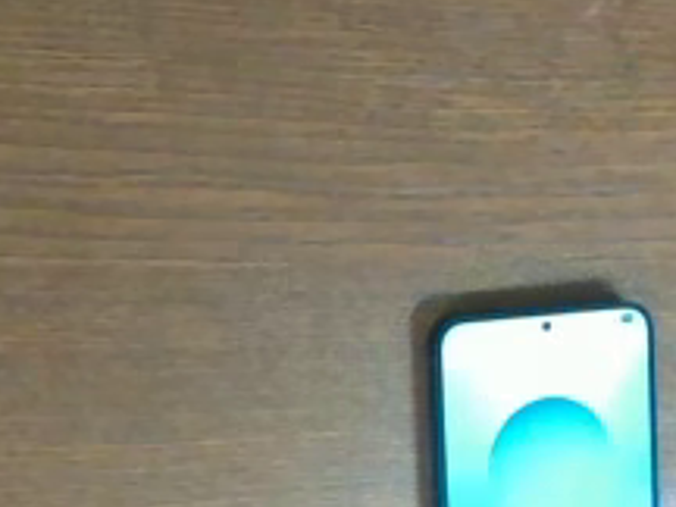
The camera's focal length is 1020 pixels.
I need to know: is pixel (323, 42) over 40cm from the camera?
No
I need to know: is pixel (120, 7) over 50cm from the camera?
No
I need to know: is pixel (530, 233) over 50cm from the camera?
No
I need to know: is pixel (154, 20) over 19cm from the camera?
Yes
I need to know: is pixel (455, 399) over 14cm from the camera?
Yes
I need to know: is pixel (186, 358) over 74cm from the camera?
No
